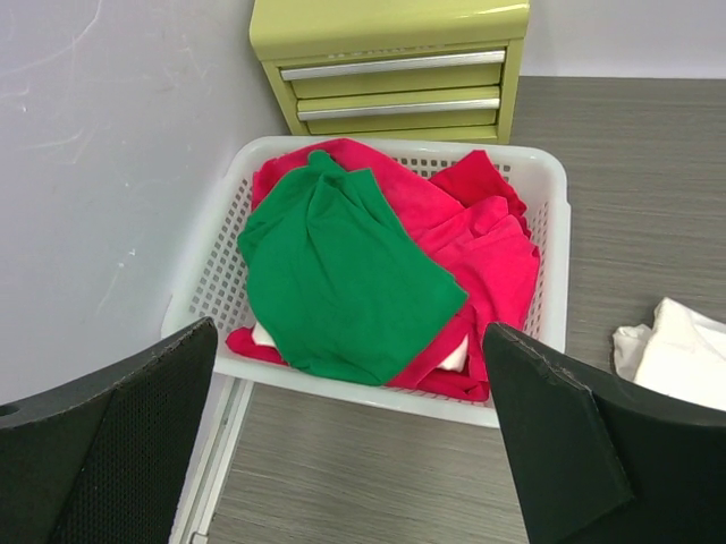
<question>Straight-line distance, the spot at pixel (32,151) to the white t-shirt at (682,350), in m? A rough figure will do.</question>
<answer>It comes to 0.52 meters.</answer>
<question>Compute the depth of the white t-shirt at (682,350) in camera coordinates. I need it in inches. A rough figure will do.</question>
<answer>That's 15 inches.</answer>
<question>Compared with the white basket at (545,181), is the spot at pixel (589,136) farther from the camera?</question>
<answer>Yes</answer>
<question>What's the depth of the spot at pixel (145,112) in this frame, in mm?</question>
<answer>It's roughly 368 millimeters from the lens.</answer>
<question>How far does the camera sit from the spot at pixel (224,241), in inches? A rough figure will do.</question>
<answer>Estimated at 19 inches.</answer>
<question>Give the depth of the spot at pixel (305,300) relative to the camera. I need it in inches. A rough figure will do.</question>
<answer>It's roughly 16 inches from the lens.</answer>
